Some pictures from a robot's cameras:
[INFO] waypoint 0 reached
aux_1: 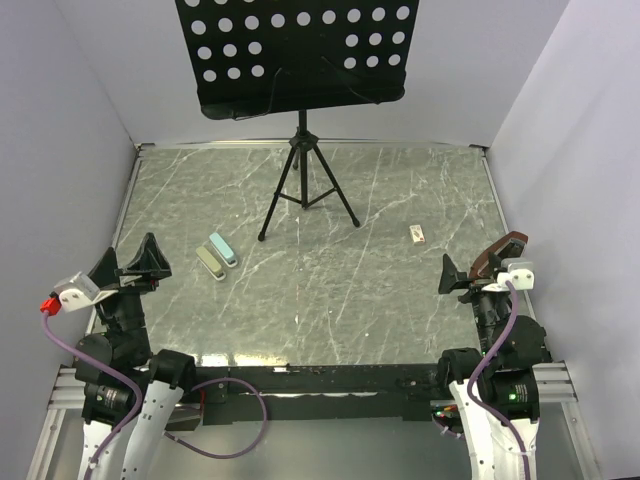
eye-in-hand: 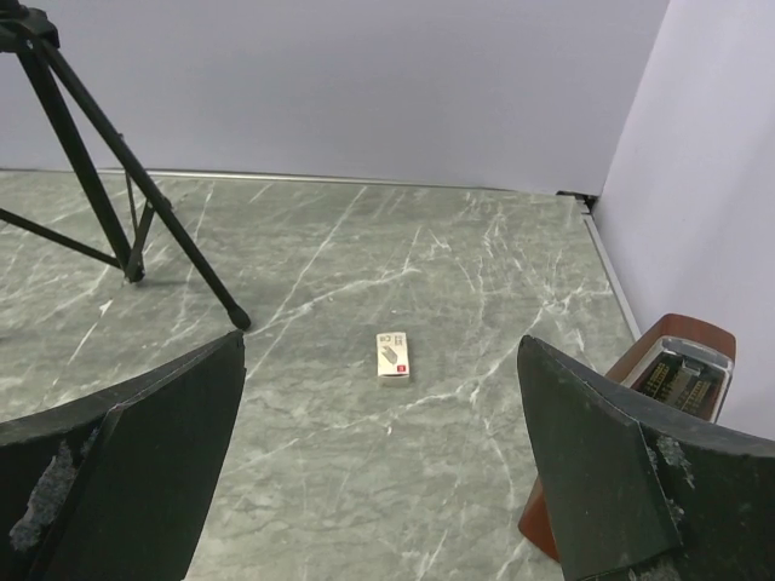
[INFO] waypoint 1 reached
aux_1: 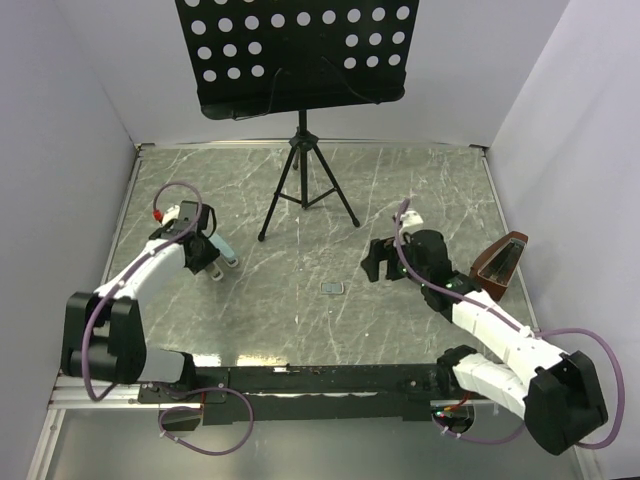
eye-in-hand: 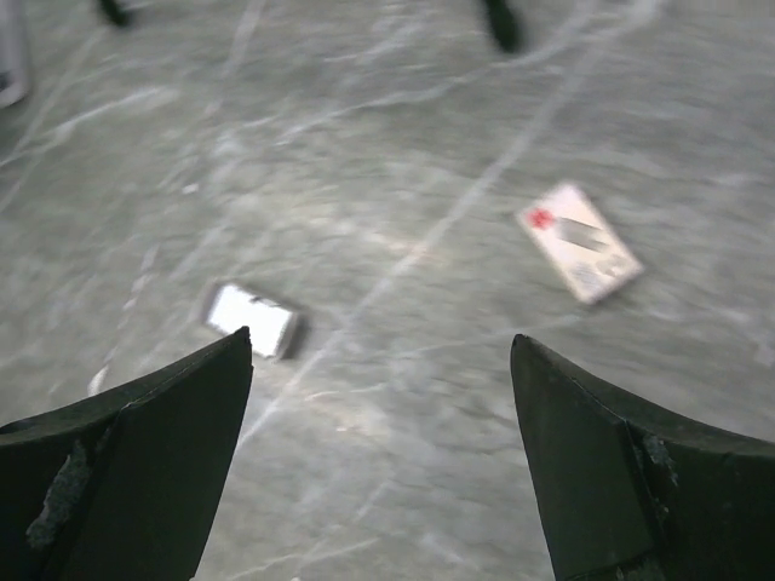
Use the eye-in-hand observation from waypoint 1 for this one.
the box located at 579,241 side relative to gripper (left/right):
right
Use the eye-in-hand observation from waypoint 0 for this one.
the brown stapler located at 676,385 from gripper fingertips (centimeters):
20
